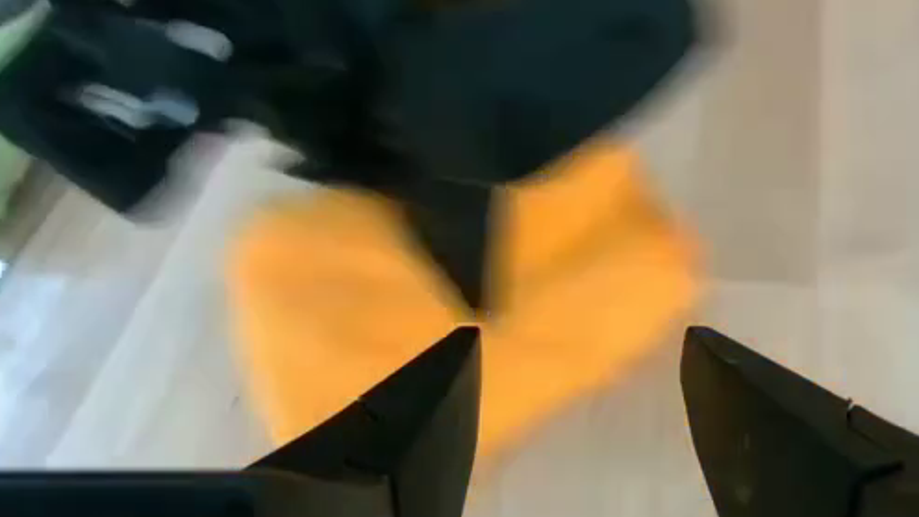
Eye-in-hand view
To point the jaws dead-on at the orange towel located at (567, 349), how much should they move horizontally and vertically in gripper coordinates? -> Right 0.4cm / down 4.3cm.
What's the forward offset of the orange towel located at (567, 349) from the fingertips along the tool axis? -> 8.6cm.
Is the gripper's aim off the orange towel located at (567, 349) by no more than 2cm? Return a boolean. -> False
